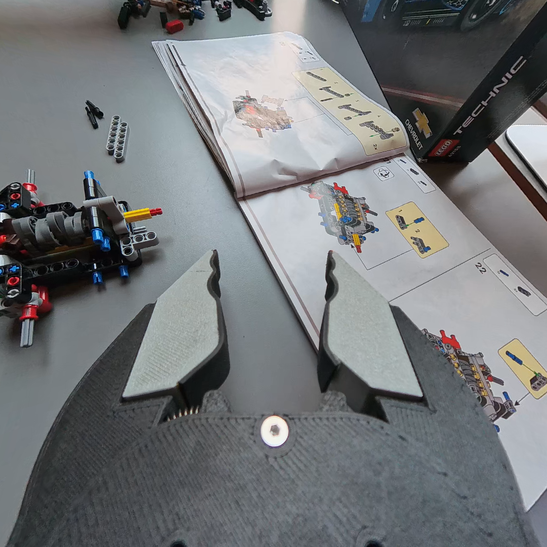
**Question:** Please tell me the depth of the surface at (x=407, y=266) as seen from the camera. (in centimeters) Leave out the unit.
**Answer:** 18.8

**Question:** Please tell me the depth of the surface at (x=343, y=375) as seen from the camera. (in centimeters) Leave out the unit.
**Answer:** 6.7

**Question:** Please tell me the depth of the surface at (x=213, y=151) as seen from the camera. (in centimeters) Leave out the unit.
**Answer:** 21.1

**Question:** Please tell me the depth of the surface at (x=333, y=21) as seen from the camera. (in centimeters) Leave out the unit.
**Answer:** 36.6

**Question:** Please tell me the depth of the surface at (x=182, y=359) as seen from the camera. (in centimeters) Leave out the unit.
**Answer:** 6.9

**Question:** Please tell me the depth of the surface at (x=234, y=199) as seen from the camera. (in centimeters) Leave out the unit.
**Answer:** 20.2

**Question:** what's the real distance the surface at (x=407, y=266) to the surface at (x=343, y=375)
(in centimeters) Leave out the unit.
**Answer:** 15.5

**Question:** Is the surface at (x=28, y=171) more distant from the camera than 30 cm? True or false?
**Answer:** False

